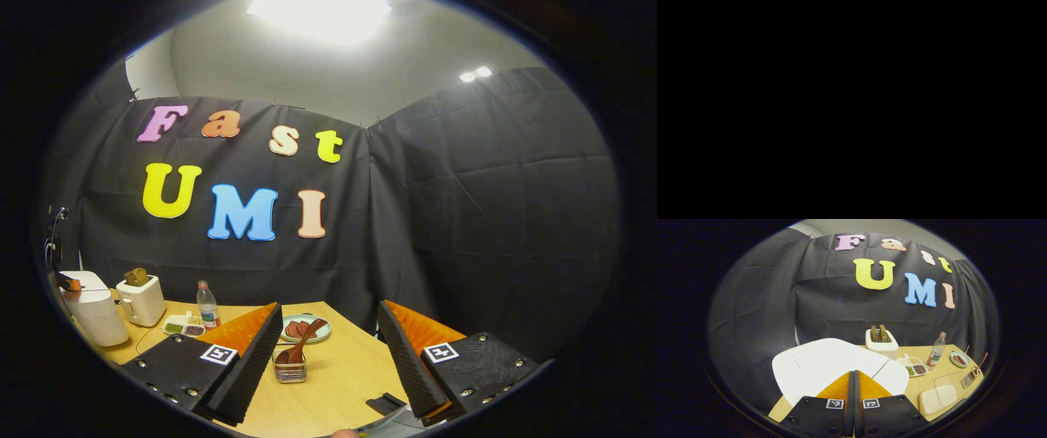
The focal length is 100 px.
Input: i need the depth for the surface at x=774, y=317
(in mm)
Output: 578 mm
Input: i need the depth for the surface at x=794, y=291
(in mm)
Output: 730 mm
Input: i need the depth for the surface at x=919, y=323
(in mm)
Output: 700 mm
Input: i need the depth for the surface at x=894, y=319
(in mm)
Output: 719 mm
Input: i need the depth for the surface at x=905, y=277
(in mm)
Output: 597 mm
Input: i need the depth for the surface at x=863, y=262
(in mm)
Output: 603 mm
Input: So how far away from us is the surface at x=879, y=332 in this picture in mm?
Output: 433 mm
